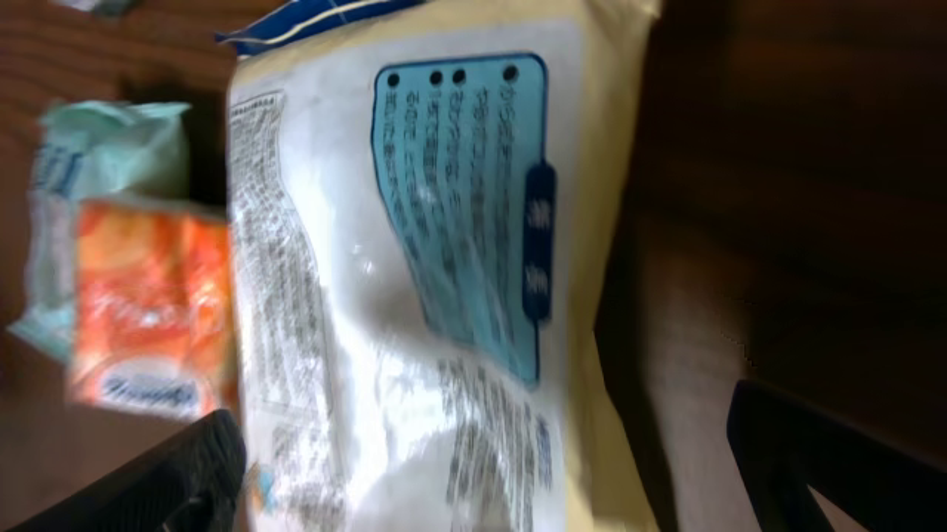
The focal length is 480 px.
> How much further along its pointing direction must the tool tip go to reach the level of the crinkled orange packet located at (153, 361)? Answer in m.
0.060 m
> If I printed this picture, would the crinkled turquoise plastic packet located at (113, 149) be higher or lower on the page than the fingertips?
higher
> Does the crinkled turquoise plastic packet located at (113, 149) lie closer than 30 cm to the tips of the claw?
yes
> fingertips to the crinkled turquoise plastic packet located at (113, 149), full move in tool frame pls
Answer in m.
left 0.126 m, then up 0.038 m, then forward 0.096 m
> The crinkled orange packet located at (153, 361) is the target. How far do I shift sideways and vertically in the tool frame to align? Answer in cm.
left 10.7 cm, then down 2.5 cm
